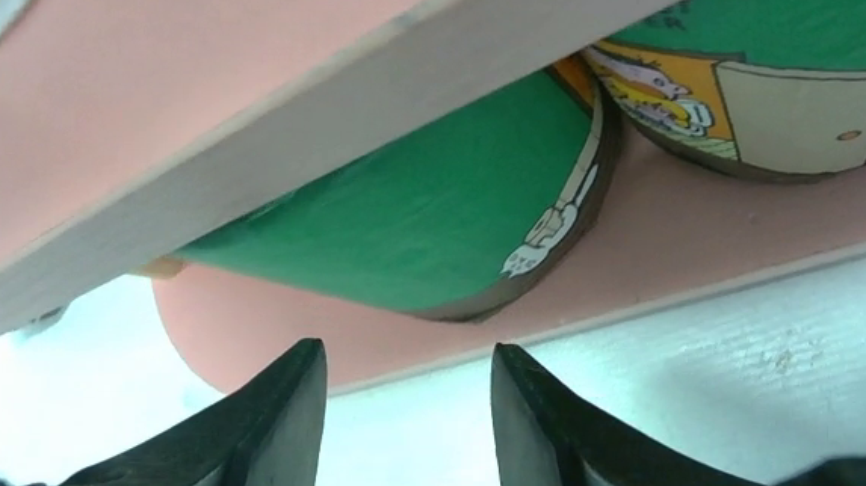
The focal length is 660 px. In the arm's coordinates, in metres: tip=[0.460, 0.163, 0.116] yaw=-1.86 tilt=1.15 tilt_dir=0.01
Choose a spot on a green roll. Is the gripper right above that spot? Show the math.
Green roll: pixel (818, 61)
Where the gripper would land: (576, 371)
Gap right in the image ≈ 0.086 m
Gap up in the image ≈ 0.048 m
Image right, in the arm's axes = (cos(yaw), sin(yaw)) = (cos(-1.86), sin(-1.86)) = (-0.285, -0.958)
Image up, in the arm's axes = (-sin(yaw), cos(yaw)) = (0.958, -0.285)
Move = gap right * image right + gap up * image up = 0.086 * (-0.285, -0.958) + 0.048 * (0.958, -0.285) = (0.021, -0.096) m
Target = tip + move = (0.460, 0.163) + (0.021, -0.096) = (0.481, 0.067) m
Length of the move = sqrt(0.021^2 + (-0.096)^2) = 0.098 m
Lined up (within 0.02 m)? 0.098 >= 0.02, so no
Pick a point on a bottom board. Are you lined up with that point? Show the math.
Bottom board: pixel (698, 234)
Where the gripper would land: (576, 371)
Gap right in the image ≈ 0.050 m
Gap up in the image ≈ 0.038 m
Image right, in the arm's axes = (cos(yaw), sin(yaw)) = (cos(-1.86), sin(-1.86)) = (-0.285, -0.958)
Image up, in the arm's axes = (-sin(yaw), cos(yaw)) = (0.958, -0.285)
Move = gap right * image right + gap up * image up = 0.050 * (-0.285, -0.958) + 0.038 * (0.958, -0.285) = (0.022, -0.059) m
Target = tip + move = (0.460, 0.163) + (0.022, -0.059) = (0.482, 0.104) m
Length of the move = sqrt(0.022^2 + (-0.059)^2) = 0.063 m
Lined up (within 0.02 m)? 0.063 >= 0.02, so no
